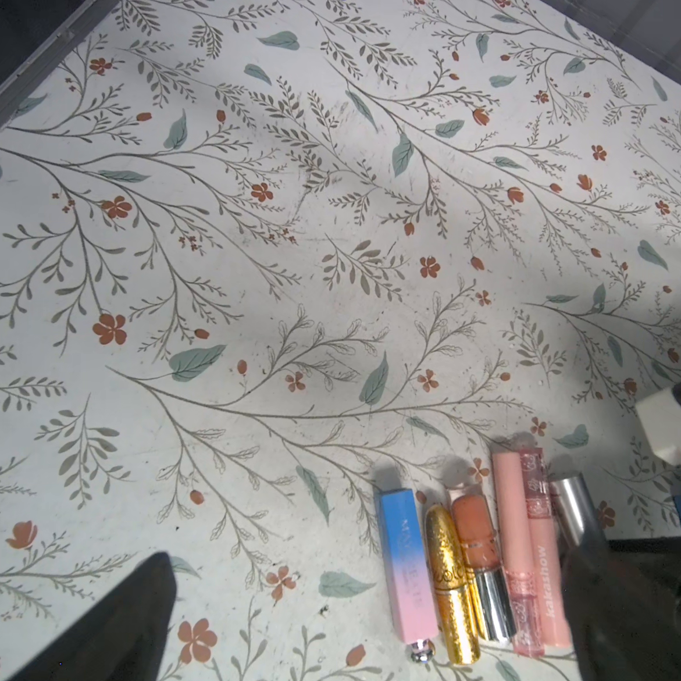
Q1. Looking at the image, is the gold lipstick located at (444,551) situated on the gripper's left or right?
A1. right

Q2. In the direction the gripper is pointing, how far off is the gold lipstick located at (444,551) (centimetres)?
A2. 8.5

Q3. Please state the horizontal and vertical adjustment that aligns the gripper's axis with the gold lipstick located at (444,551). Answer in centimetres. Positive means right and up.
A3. [4.4, -10.5]

